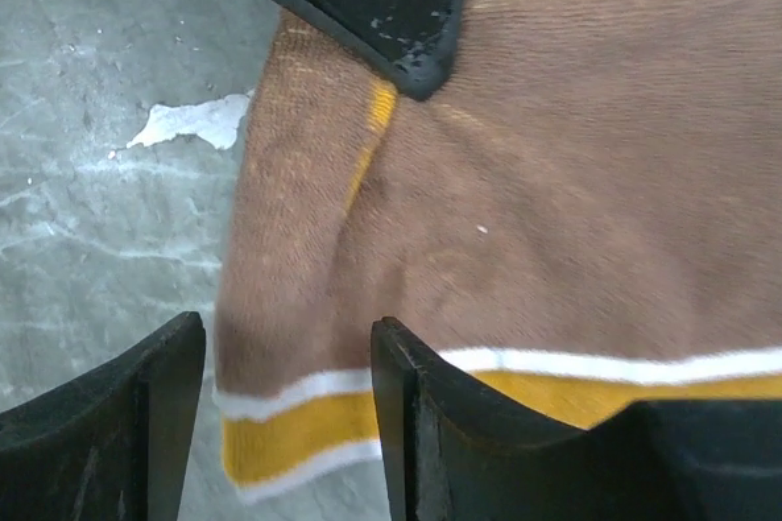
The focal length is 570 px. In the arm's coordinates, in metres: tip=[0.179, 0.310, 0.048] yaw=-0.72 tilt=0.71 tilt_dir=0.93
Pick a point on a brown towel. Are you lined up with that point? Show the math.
Brown towel: at (591, 214)
Where the gripper would land if lowered straight down: (290, 318)
Gap right in the picture ≈ 0.088 m
Gap up in the picture ≈ 0.028 m
Picture right, in the arm's axes = (cos(yaw), sin(yaw)) = (cos(-0.72), sin(-0.72)) = (0.752, -0.659)
Picture up, in the arm's axes = (-sin(yaw), cos(yaw)) = (0.659, 0.752)
Move = gap right × picture right + gap up × picture up = 0.088 × (0.752, -0.659) + 0.028 × (0.659, 0.752) = (0.085, -0.037) m
New position = tip + move = (0.179, 0.310) + (0.085, -0.037) = (0.264, 0.273) m
Length of the move = √(0.085² + (-0.037)²) = 0.093 m
Lined up (within 0.02 m)? 0.093 ≥ 0.02, so no
